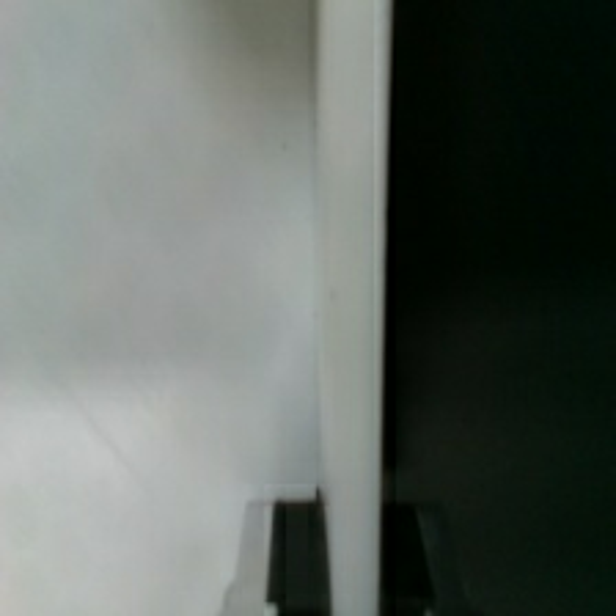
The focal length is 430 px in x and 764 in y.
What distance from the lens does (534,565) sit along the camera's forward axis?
0.119 metres

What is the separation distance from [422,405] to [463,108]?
40 mm

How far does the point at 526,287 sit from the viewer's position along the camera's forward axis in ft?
0.338

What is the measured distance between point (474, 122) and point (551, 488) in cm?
6.0

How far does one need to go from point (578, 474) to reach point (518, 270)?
3.8 centimetres

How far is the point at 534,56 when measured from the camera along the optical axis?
9.3 cm

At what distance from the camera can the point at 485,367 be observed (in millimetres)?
106

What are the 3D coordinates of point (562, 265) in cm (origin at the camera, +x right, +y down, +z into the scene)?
(5.9, -0.5, 10.2)

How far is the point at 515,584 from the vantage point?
0.120m

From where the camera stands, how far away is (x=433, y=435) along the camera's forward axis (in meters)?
0.109

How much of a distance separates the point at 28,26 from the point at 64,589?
0.075 meters

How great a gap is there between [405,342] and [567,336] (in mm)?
40

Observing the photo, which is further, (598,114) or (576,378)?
(576,378)

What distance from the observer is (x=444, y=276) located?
10.1cm

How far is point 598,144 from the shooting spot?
87mm

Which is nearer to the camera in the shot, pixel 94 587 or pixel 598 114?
pixel 598 114

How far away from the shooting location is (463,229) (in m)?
0.099

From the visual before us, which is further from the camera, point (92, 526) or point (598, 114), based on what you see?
point (92, 526)

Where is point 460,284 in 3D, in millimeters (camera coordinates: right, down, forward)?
(35, -2, 102)

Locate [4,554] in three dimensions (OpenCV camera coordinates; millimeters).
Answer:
(-76, 35, 106)

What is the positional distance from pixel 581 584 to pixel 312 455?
0.079 meters
